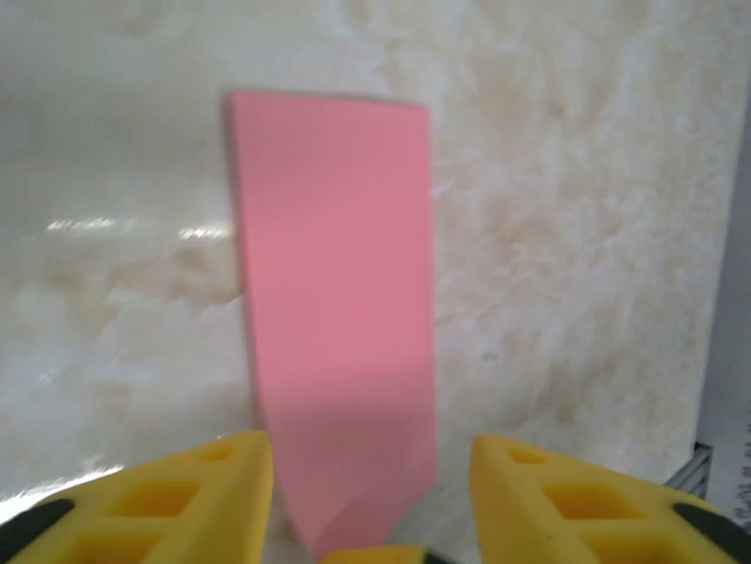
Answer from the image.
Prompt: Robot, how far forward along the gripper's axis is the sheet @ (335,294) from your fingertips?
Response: About 101 mm.

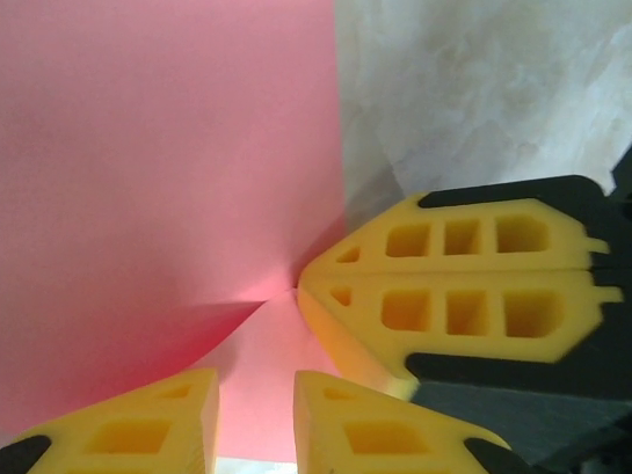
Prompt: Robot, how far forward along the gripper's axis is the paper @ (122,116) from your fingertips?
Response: About 12 mm.

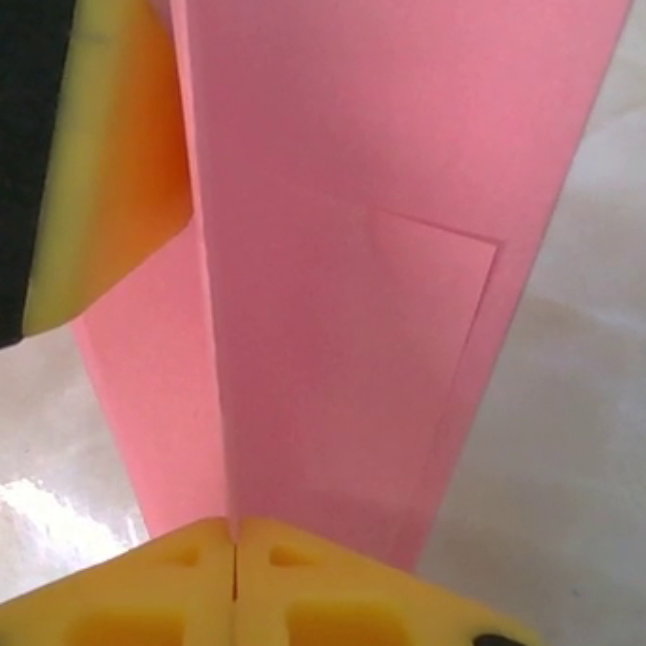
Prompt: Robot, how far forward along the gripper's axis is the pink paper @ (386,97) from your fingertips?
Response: About 35 mm.

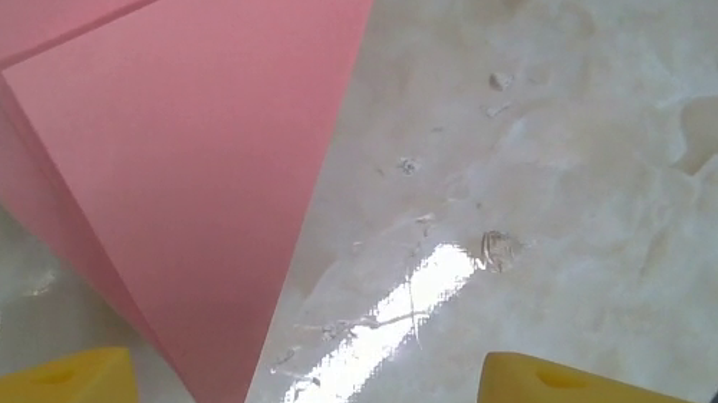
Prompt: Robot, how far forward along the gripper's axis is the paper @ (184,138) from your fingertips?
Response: About 28 mm.

